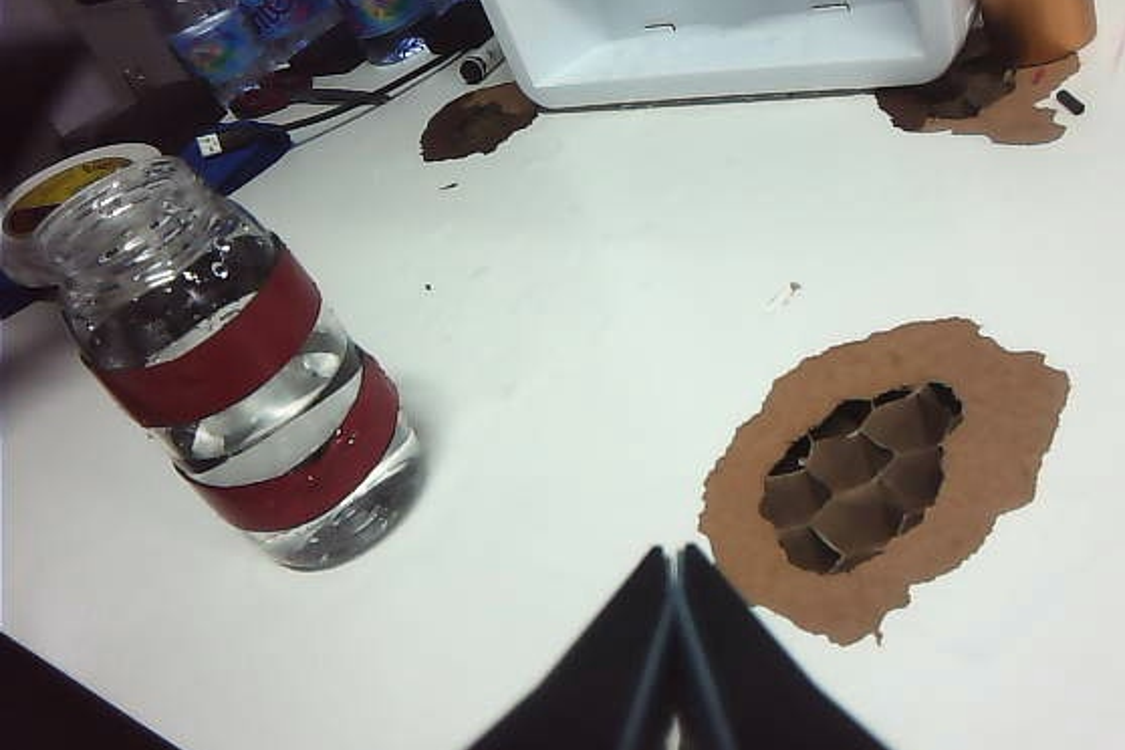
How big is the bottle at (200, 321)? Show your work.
Real size ≈ 13.5 cm
Edge pixels: (83, 186), (382, 533)
Size in pixels = √((382 − 83)² + (533 − 186)²) = 458 px
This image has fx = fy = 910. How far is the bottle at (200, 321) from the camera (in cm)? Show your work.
Distance from the camera = focal length × real size ÷ size in pixels = 910 × 13.5 ÷ 458 = 26.8 cm
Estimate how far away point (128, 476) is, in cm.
38.6
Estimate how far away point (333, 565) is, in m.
0.303
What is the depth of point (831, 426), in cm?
28.0
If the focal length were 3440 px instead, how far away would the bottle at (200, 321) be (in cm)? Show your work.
Distance from the camera = focal length × real size ÷ size in pixels = 3440 × 13.5 ÷ 458 = 101.4 cm
